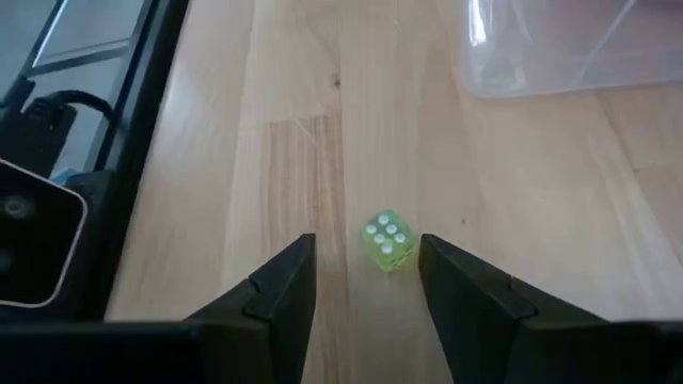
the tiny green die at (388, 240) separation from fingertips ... 0.6cm
